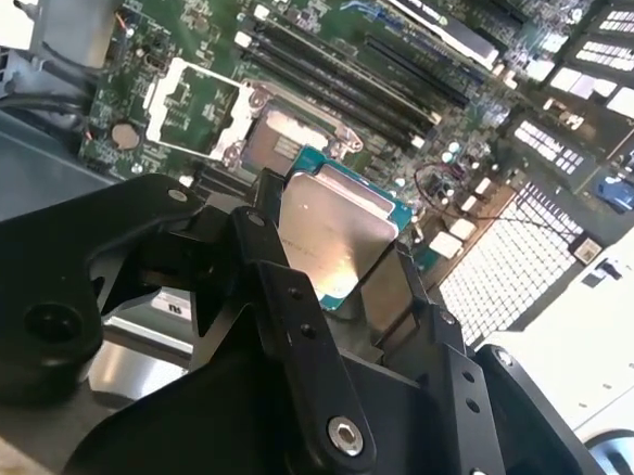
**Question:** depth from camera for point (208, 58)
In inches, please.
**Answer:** 12

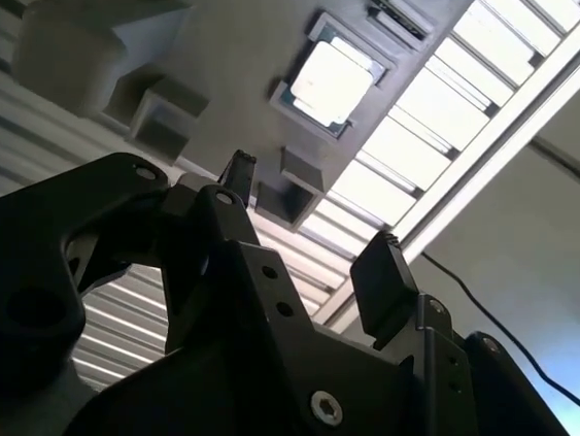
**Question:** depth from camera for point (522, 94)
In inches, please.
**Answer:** 11

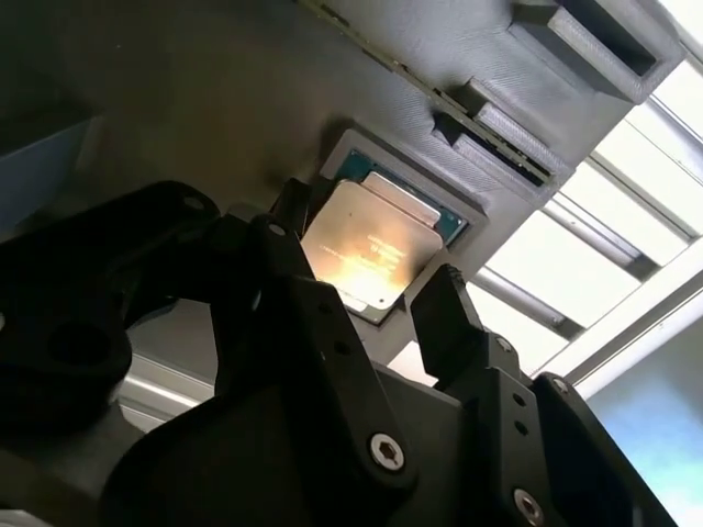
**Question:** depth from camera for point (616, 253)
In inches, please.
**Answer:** 7

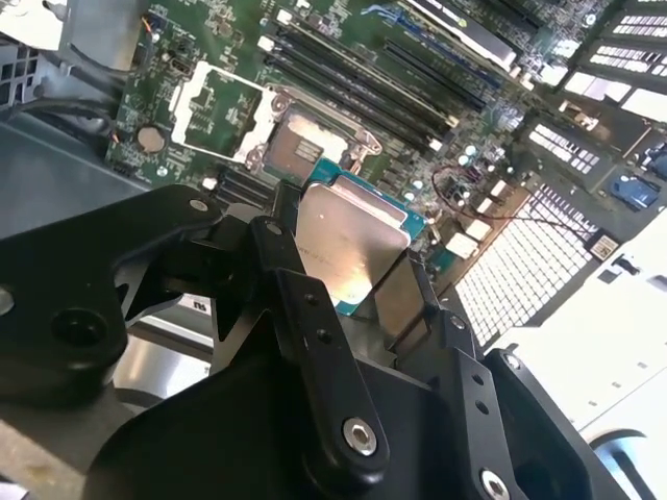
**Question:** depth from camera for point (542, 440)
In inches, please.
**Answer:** 4

